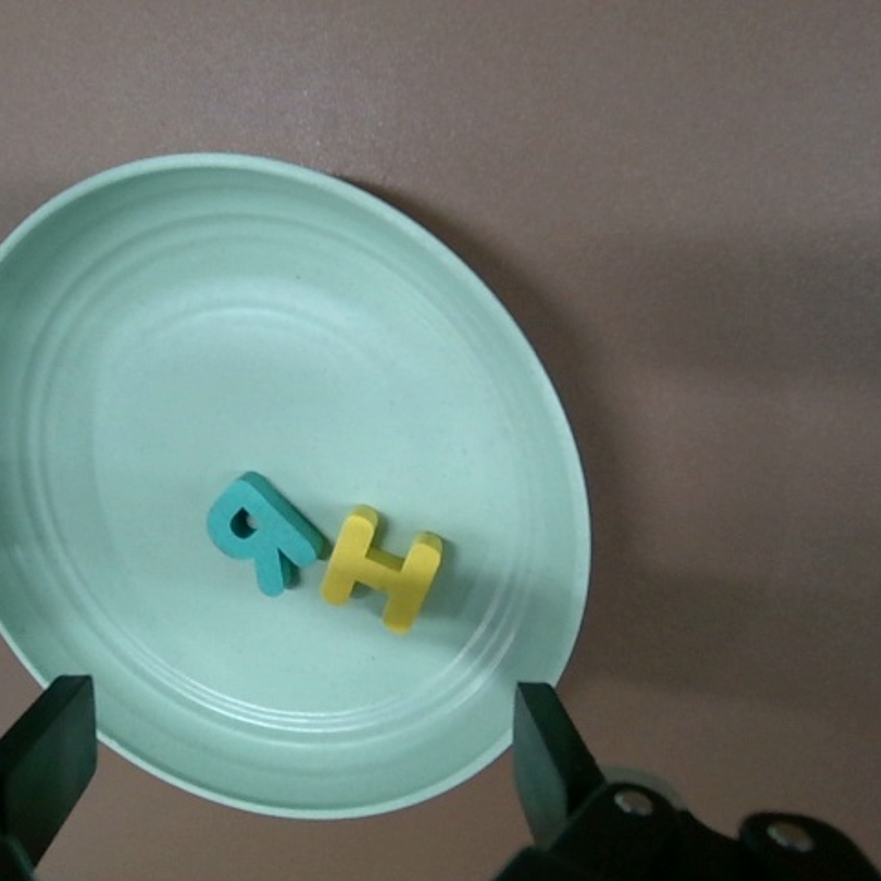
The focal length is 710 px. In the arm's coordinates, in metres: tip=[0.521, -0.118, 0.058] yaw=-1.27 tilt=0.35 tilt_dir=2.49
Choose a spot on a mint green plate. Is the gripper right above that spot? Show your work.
Mint green plate: at (195, 322)
Spot straight below the gripper: (372, 596)
Gap right in the picture ≈ -0.054 m
Gap up in the picture ≈ 0.084 m
Picture right, in the arm's axes = (cos(yaw), sin(yaw)) = (cos(-1.27), sin(-1.27)) = (0.296, -0.955)
Picture up, in the arm's axes = (-sin(yaw), cos(yaw)) = (0.955, 0.296)
Move = gap right × picture right + gap up × picture up = -0.054 × (0.296, -0.955) + 0.084 × (0.955, 0.296) = (0.064, 0.076) m
Goal = tip + move = (0.521, -0.118) + (0.064, 0.076) = (0.585, -0.042) m
Distance to move = √(0.064² + 0.076²) = 0.099 m
Lined up (within 0.02 m)? 0.099 ≥ 0.02, so no
